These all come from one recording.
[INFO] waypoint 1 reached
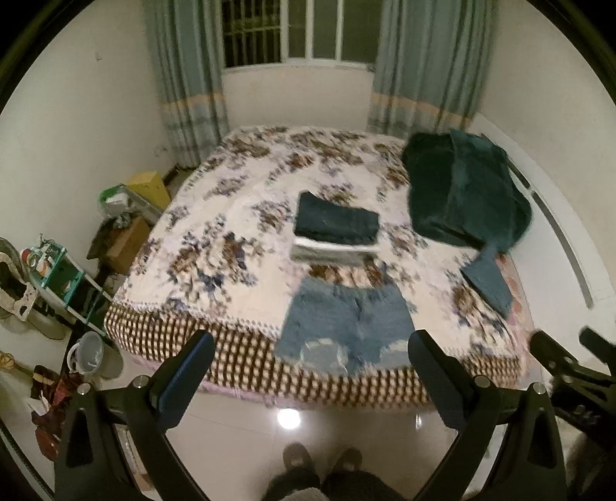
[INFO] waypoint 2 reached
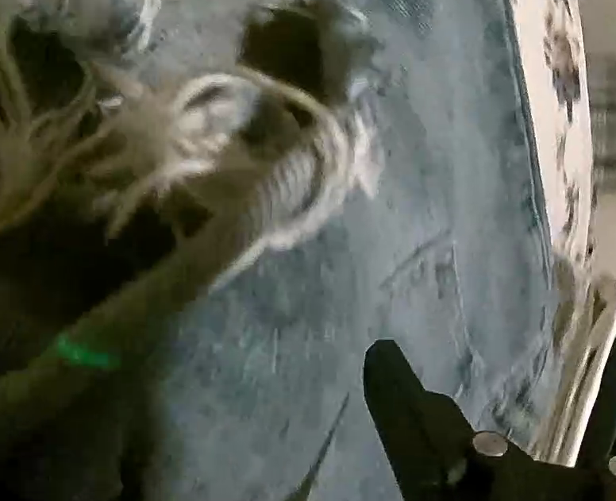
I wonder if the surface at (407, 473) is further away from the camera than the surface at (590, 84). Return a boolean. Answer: False
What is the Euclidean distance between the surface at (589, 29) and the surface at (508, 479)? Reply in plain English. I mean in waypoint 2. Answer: The distance from the surface at (589, 29) to the surface at (508, 479) is 2511 millimeters.
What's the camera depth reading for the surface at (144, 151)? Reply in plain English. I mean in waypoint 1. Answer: Along the camera's viewing axis, the surface at (144, 151) is 1657 millimeters out.
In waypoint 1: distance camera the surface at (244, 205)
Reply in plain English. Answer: The surface at (244, 205) sits 1068 millimeters from the camera.
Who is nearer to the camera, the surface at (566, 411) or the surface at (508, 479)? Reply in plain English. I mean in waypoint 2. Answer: Measured from the camera, the closer of the surface at (566, 411) and the surface at (508, 479) is the surface at (508, 479).
